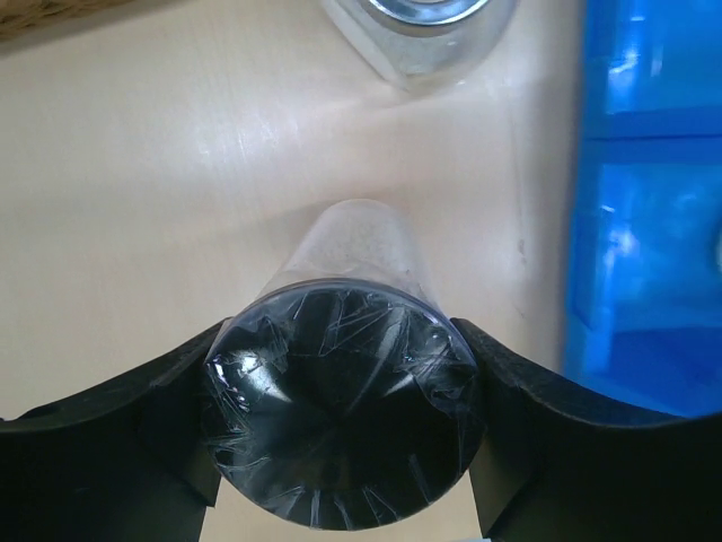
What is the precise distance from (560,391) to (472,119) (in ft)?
0.825

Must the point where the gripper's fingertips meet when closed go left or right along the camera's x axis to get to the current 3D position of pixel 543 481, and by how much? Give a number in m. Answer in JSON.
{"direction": "right", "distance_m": 0.035}

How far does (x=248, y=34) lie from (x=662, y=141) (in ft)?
0.814

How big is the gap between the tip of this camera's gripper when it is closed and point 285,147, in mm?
190

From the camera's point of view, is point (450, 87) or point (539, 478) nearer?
point (539, 478)

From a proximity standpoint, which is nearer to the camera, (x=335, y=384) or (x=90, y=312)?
(x=335, y=384)

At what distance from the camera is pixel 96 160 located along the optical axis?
302 millimetres

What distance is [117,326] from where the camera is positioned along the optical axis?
1.106 ft

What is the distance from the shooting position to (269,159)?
11.92 inches

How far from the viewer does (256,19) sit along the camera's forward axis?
0.277 metres

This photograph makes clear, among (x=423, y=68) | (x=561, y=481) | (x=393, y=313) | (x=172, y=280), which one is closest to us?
(x=561, y=481)

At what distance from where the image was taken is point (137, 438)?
82mm

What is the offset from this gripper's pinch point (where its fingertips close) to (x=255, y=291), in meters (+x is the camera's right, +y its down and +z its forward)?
(-0.076, -0.005, 0.182)

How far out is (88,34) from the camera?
0.279m

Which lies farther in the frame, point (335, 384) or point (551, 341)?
point (551, 341)

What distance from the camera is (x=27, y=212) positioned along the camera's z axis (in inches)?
12.28

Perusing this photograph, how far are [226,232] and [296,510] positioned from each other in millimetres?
251

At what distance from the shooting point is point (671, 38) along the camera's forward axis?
11.03 inches

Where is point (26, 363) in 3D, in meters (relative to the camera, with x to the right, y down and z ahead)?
(-0.267, 0.068, 0.346)

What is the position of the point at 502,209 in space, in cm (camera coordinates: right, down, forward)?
(9.9, -4.8, 31.4)

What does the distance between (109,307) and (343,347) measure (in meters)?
0.309

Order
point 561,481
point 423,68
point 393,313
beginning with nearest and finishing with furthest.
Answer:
point 561,481
point 393,313
point 423,68

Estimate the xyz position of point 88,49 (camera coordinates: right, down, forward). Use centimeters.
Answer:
(-17.8, -14.7, 28.1)

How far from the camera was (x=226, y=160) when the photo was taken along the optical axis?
30.3 cm

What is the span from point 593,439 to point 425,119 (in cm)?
27.4

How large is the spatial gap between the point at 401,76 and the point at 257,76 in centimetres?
9.4

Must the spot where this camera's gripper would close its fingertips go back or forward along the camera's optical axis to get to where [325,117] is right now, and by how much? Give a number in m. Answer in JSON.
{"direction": "forward", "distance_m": 0.146}
